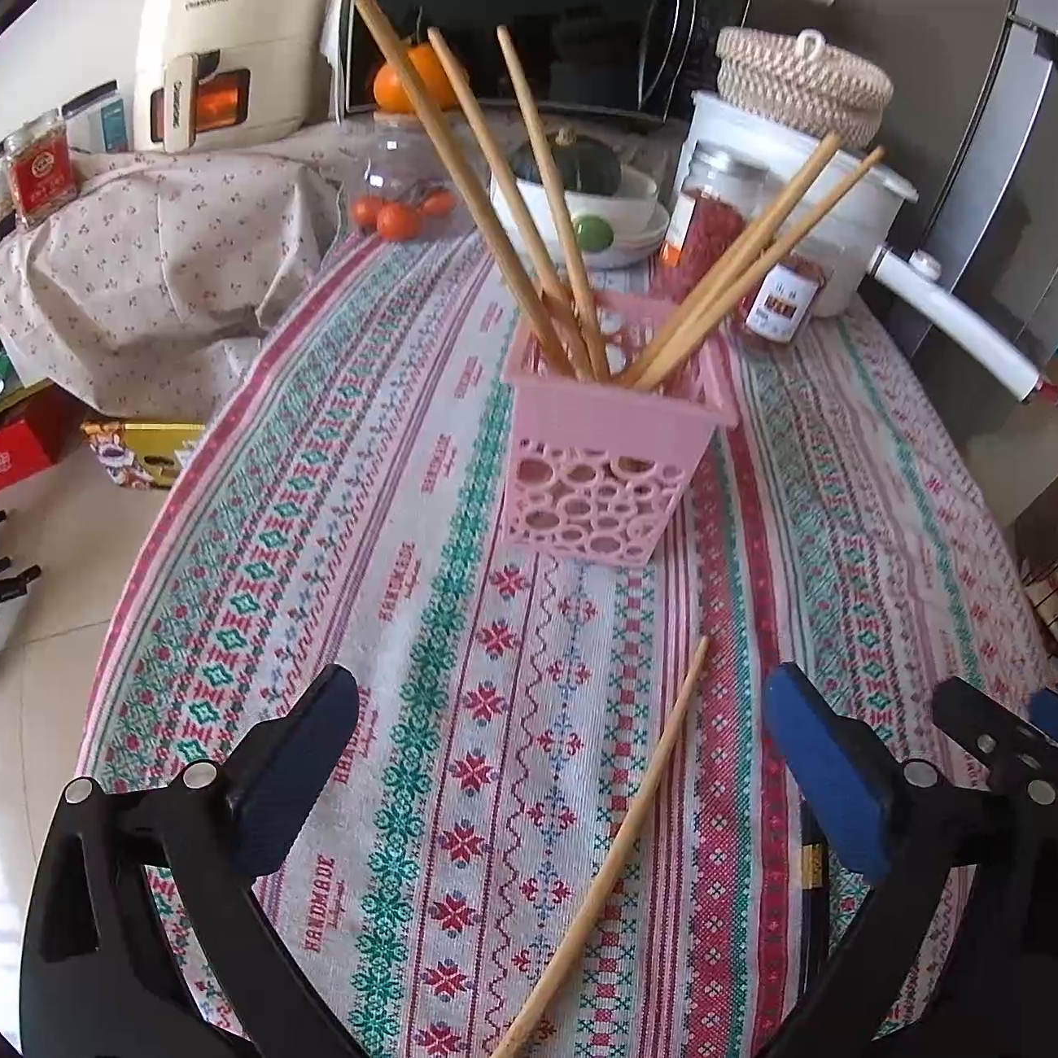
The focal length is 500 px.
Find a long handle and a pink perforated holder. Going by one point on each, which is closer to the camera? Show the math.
Long handle: at (557, 189), depth ≈ 16.3 cm
Pink perforated holder: at (602, 465), depth ≈ 18.5 cm
Comparison: 16.3 < 18.5
Closer: long handle
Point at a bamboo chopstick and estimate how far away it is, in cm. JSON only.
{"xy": [588, 912], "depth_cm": 14.1}
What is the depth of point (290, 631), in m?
0.19
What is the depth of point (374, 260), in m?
0.37
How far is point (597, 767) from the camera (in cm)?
18.0
